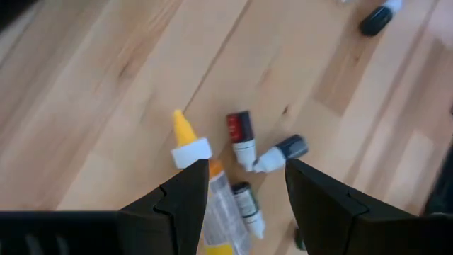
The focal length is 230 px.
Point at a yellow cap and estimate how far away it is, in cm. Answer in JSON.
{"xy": [186, 137], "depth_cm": 16.2}
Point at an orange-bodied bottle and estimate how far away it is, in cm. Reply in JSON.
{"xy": [225, 234], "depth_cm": 16.0}
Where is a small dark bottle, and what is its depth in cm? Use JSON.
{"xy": [375, 22], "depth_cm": 21.2}
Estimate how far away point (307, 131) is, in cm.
21.2
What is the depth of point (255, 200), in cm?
18.4
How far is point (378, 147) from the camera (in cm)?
23.4
